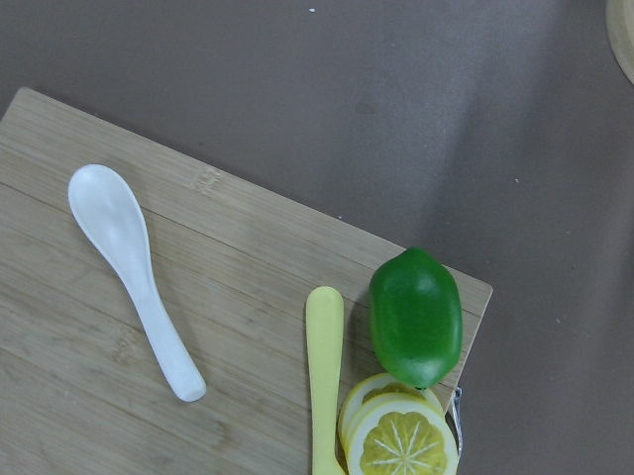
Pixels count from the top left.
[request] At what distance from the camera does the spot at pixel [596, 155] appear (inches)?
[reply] about 11.8 inches
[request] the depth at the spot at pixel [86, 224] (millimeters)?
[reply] about 268 millimeters
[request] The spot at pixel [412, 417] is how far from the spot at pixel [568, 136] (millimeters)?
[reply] about 208 millimeters
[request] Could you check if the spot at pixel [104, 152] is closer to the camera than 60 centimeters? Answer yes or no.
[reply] yes
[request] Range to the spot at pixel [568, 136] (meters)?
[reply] about 0.303 meters
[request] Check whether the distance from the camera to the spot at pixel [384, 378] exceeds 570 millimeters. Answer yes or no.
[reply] no
